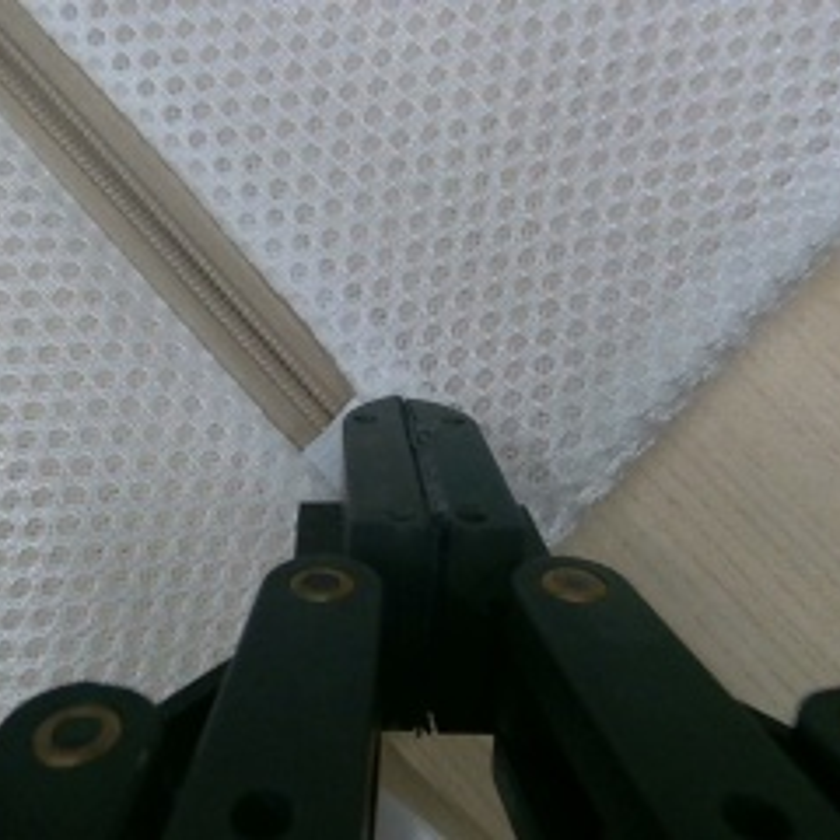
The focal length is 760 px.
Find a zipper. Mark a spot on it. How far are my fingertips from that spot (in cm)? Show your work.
Where the fingertips would meet: pixel (398, 464), depth ~ 11.2 cm
Zipper: pixel (141, 229), depth ~ 12.0 cm
Ahead = object depth - fingertip depth = 12.0 - 11.2 = 0.8 cm
Right of the fingertips ~ -4.0 cm
Down from the fingertips ~ -3.7 cm
Distance = sqrt(ahead**2 + right**2 + down**2) = sqrt(0.8**2 + (-4.0)**2 + (-3.7)**2) = 5.5 cm
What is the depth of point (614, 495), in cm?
10.9
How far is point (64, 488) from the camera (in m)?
0.118
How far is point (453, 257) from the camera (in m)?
0.113
